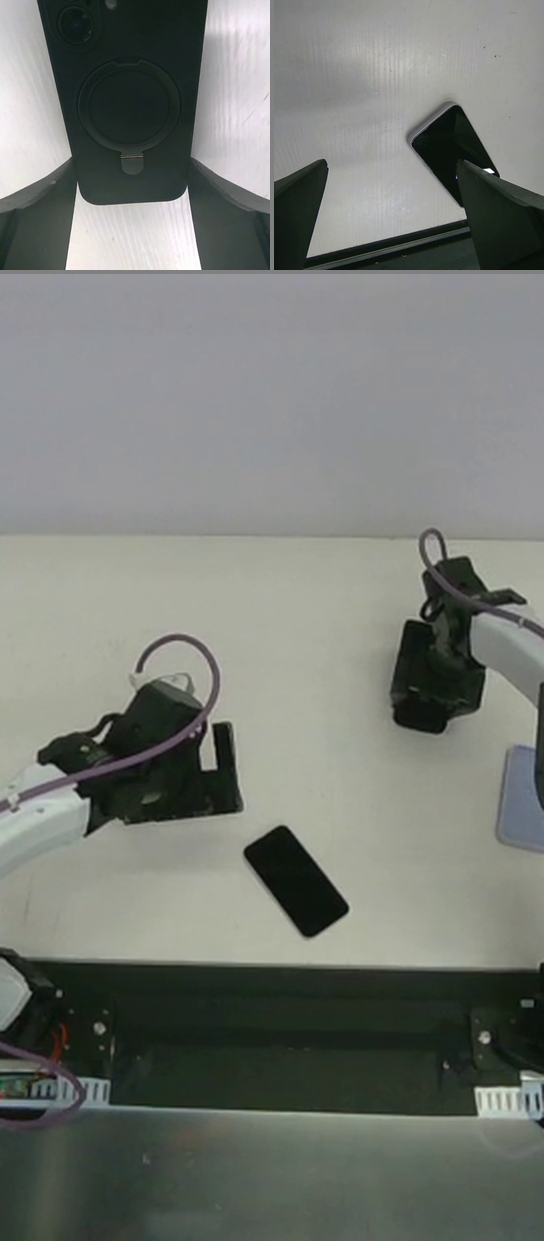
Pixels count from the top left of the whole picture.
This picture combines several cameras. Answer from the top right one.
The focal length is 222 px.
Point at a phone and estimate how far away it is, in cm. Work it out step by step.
Location: (451, 148)
Edge pixels: (432, 172), (477, 135)
Span in pixels = √((477 - 432)² + (172 - 135)²) = 58 px
True span ≈ 6.9 cm
Depth = focal length · true span / span in pixels = 222 · 6.9 / 58 = 26.4 cm
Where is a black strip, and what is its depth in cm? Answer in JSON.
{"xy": [398, 247], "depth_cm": 29.7}
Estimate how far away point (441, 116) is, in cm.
23.6
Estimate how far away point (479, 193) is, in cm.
10.9
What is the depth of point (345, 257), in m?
0.277
